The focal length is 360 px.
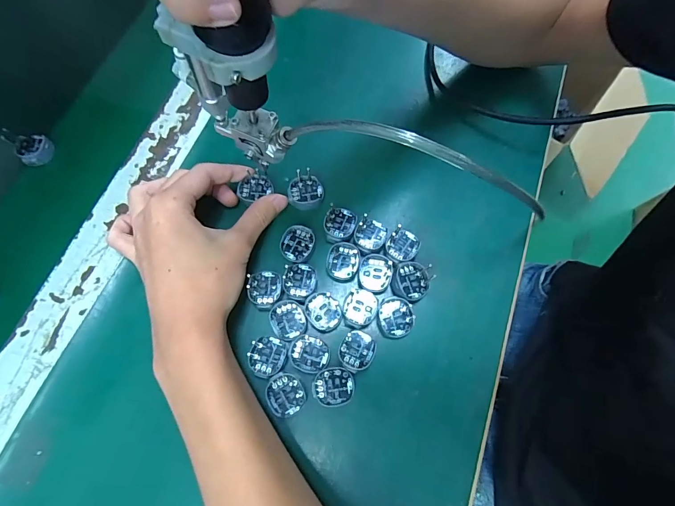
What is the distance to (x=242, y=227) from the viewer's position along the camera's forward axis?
0.26m

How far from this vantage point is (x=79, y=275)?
278 millimetres

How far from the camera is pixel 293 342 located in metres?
0.25

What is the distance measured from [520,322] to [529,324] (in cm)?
1.5

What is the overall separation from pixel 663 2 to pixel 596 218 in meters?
1.12

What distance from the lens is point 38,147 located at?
320 millimetres

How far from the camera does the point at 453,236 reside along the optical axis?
283 millimetres

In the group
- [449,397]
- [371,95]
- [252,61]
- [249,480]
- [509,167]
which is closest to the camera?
[252,61]

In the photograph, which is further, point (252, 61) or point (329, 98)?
point (329, 98)

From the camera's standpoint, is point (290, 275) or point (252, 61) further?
point (290, 275)

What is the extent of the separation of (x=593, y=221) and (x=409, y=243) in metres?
1.16

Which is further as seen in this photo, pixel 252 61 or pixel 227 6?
pixel 252 61

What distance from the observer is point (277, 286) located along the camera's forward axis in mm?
266

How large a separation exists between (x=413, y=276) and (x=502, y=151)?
14.4 cm

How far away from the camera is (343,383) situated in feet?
0.80

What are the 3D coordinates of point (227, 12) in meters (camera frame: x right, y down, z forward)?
(-0.040, -0.087, 0.129)

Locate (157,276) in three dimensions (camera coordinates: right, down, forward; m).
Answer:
(-0.112, 0.015, 0.221)

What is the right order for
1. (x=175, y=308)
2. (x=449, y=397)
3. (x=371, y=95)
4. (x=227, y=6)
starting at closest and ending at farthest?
(x=227, y=6), (x=175, y=308), (x=449, y=397), (x=371, y=95)

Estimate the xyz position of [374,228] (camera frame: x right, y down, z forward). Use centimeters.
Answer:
(2.9, -2.0, 28.2)

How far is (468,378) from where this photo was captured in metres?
0.25

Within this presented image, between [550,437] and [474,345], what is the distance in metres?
0.16

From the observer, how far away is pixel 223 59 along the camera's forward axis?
6.05 inches

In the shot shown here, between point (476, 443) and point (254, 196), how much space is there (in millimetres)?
242
